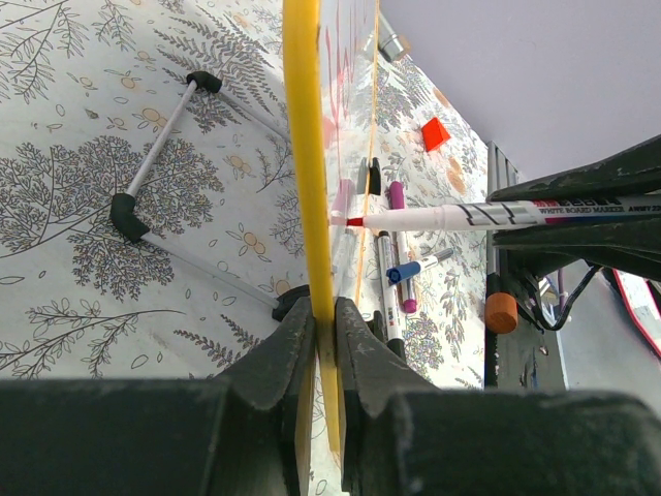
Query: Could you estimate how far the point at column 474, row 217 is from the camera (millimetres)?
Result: 159
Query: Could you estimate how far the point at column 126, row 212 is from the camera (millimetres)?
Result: 219
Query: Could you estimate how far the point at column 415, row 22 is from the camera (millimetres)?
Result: 718
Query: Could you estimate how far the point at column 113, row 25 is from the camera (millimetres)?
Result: 283
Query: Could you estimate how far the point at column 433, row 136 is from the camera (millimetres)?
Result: 564
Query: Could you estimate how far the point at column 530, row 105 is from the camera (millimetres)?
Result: 754
